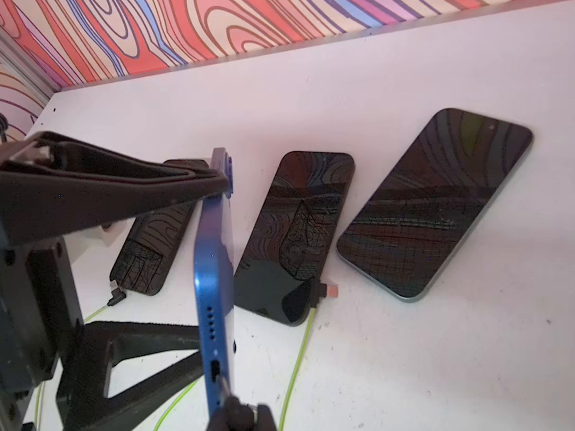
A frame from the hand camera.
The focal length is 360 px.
**Could you estimate how far the surface at 289,313 is from the camera? Reply in plain English.**
Looking through the camera, the surface at 289,313 is about 275 mm away.

**Can you measure the surface at 518,368 to the surface at 280,246? Reply in plain English.**
The distance of the surface at 518,368 from the surface at 280,246 is about 173 mm.

**Distance from the surface at 447,4 to the surface at 128,39? Reply in plain English.**
The segment joining the surface at 128,39 and the surface at 447,4 has a length of 455 mm.

**If I'm looking through this camera, how far away is the surface at 447,4? Reply in plain English.**
The camera is separated from the surface at 447,4 by 406 mm.

**distance from camera to the surface at 128,39? Reply in plain English.**
The estimated depth of the surface at 128,39 from the camera is 558 mm.

**How far from the surface at 328,334 is the surface at 509,305? Reply in plain English.**
In the real scene, the surface at 509,305 and the surface at 328,334 are separated by 113 mm, point to point.

**whether the surface at 328,334 is farther from the viewer than the surface at 280,246
Answer yes or no.**
No.

